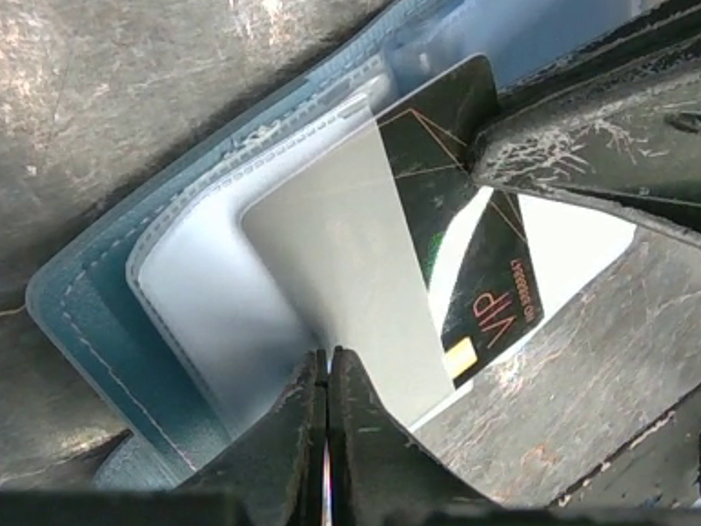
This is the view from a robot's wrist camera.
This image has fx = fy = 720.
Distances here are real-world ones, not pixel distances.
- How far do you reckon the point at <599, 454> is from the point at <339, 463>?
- 25.3 cm
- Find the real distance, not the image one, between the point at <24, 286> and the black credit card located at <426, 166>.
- 7.6 cm
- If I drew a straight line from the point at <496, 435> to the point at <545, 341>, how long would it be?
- 3.5 cm
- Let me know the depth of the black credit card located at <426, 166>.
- 14.1 cm
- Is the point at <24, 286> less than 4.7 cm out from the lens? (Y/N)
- N
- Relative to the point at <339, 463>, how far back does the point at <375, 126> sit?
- 4.3 cm
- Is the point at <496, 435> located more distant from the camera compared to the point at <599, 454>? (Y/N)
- N
